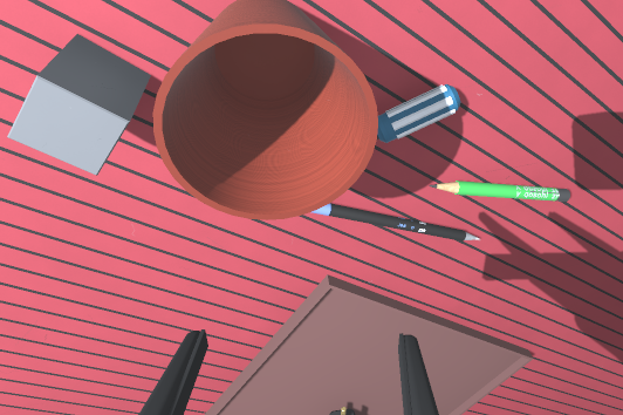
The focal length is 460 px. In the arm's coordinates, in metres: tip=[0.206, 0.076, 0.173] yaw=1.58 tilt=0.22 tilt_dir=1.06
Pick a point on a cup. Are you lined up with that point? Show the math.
Cup: pixel (265, 114)
Where the gripper would land: (272, 44)
Error right in the picture ≈ -0.007 m
Error up in the picture ≈ -0.032 m
Picture right, in the arm's axes = (cos(yaw), sin(yaw)) = (cos(1.58), sin(1.58)) = (-0.009, 1.000)
Picture up, in the arm's axes = (-sin(yaw), cos(yaw)) = (-1.000, -0.009)
Move = error right × picture right + error up × picture up = -0.007 × (-0.009, 1.000) + (-0.032) × (-1.000, -0.009) = (0.032, -0.007) m
Goal = tip + move = (0.206, 0.076) + (0.032, -0.007) = (0.238, 0.069) m
Length of the move = √(0.032² + (-0.007)²) = 0.033 m
Lined up (within 0.02 m)? 0.033 ≥ 0.02, so no
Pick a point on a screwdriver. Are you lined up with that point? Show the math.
Screwdriver: pixel (418, 113)
Where the gripper would land: (272, 44)
Error right in the picture ≈ 0.079 m
Error up in the picture ≈ -0.039 m
Picture right, in the arm's axes = (cos(yaw), sin(yaw)) = (cos(1.58), sin(1.58)) = (-0.009, 1.000)
Picture up, in the arm's axes = (-sin(yaw), cos(yaw)) = (-1.000, -0.009)
Move = error right × picture right + error up × picture up = 0.079 × (-0.009, 1.000) + (-0.039) × (-1.000, -0.009) = (0.038, 0.079) m
Goal = tip + move = (0.206, 0.076) + (0.038, 0.079) = (0.244, 0.155) m
Length of the move = √(0.038² + 0.079²) = 0.088 m
Lined up (within 0.02 m)? 0.088 ≥ 0.02, so no
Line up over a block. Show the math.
Block: pixel (80, 104)
Where the gripper would land: (272, 44)
Error right in the picture ≈ -0.080 m
Error up in the picture ≈ -0.005 m
Picture right, in the arm's axes = (cos(yaw), sin(yaw)) = (cos(1.58), sin(1.58)) = (-0.009, 1.000)
Picture up, in the arm's axes = (-sin(yaw), cos(yaw)) = (-1.000, -0.009)
Move = error right × picture right + error up × picture up = -0.080 × (-0.009, 1.000) + (-0.005) × (-1.000, -0.009) = (0.006, -0.080) m
Goal = tip + move = (0.206, 0.076) + (0.006, -0.080) = (0.212, -0.004) m
Length of the move = √(0.006² + (-0.080)²) = 0.080 m
Lined up before moving (within 0.02 m)? 0.080 ≥ 0.02, so no
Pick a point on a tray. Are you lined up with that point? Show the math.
Tray: pixel (348, 373)
Where the gripper would land: (272, 44)
Error right in the picture ≈ 0.042 m
Error up in the picture ≈ -0.310 m
Picture right, in the arm's axes = (cos(yaw), sin(yaw)) = (cos(1.58), sin(1.58)) = (-0.009, 1.000)
Picture up, in the arm's axes = (-sin(yaw), cos(yaw)) = (-1.000, -0.009)
Move = error right × picture right + error up × picture up = 0.042 × (-0.009, 1.000) + (-0.310) × (-1.000, -0.009) = (0.310, 0.045) m
Goal = tip + move = (0.206, 0.076) + (0.310, 0.045) = (0.516, 0.121) m
Length of the move = √(0.310² + 0.045²) = 0.313 m
Lined up (within 0.02 m)? 0.313 ≥ 0.02, so no
